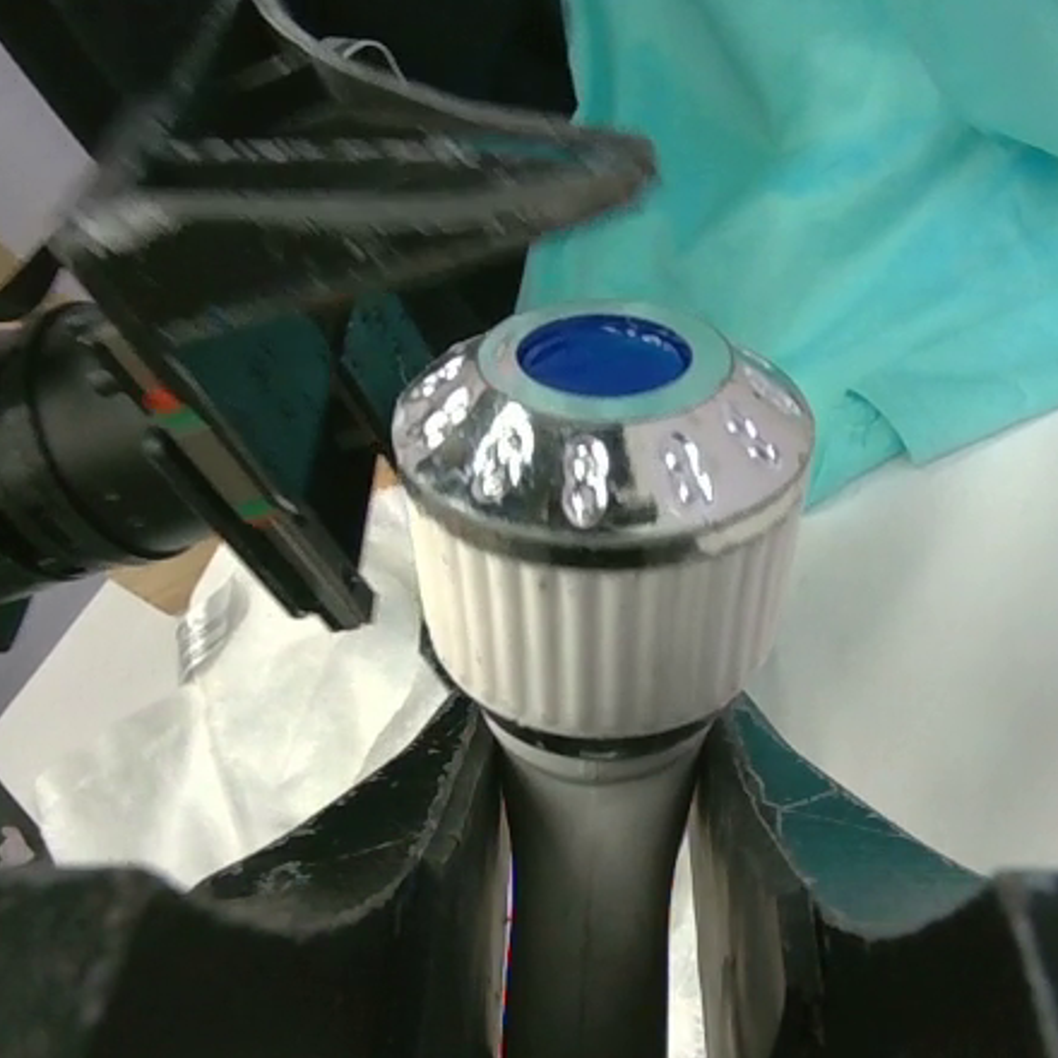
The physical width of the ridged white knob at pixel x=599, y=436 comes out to 3 cm.
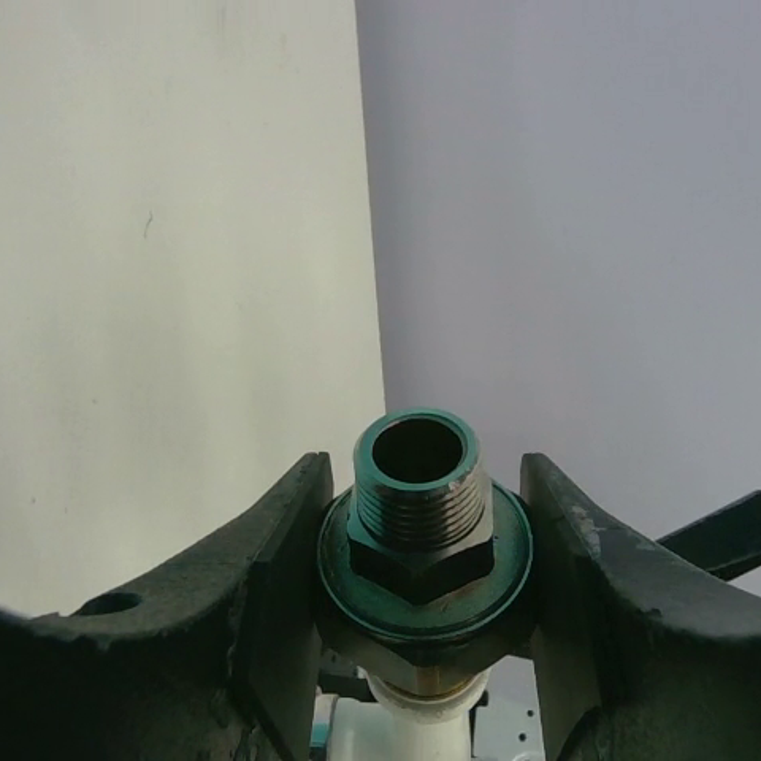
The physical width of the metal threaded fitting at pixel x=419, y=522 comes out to 2 cm.
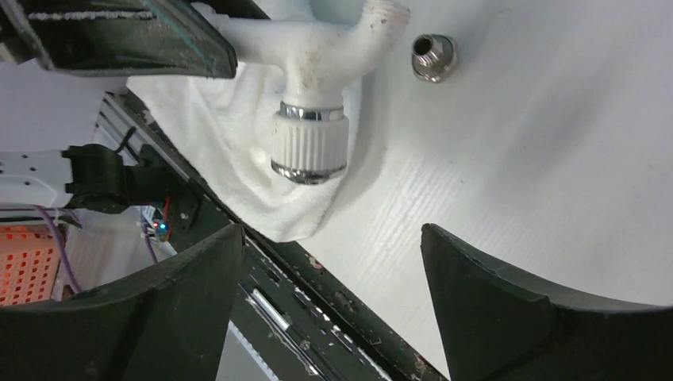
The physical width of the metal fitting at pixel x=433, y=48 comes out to 4 cm.
